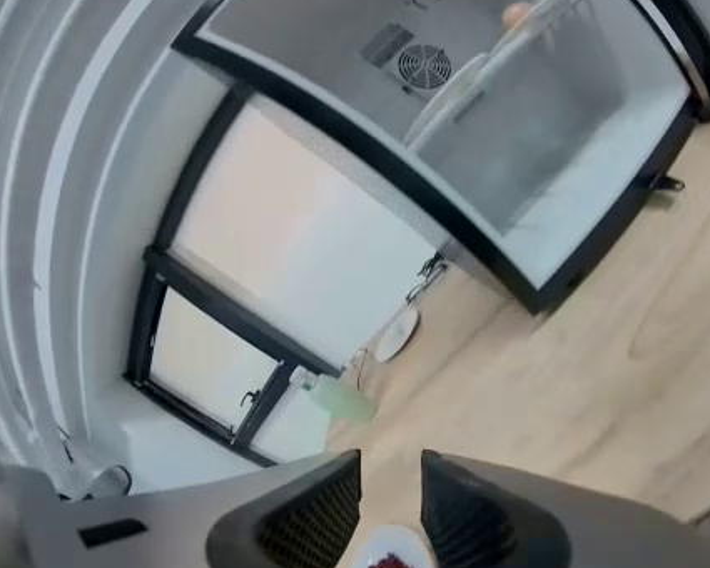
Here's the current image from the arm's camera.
Q: Please tell me the depth of the spot at pixel (408, 435) as seen from the camera. Round it.
A: About 31 cm from the camera.
Q: Looking at this photo, what's the depth of the spot at pixel (319, 493)? Round it.
A: Roughly 7 cm.
Q: Work out how far the spot at pixel (328, 241) is from the camera's viewpoint. Round it.
A: 105 cm or so.
Q: i need the depth for the spot at pixel (390, 431)
Round it.
A: Close to 35 cm.
Q: What's the depth to the spot at pixel (218, 473)? Round it.
A: It's about 115 cm away.
Q: whats closer to the camera the spot at pixel (537, 174) or the spot at pixel (184, 306)
A: The spot at pixel (537, 174) is the nearer one.
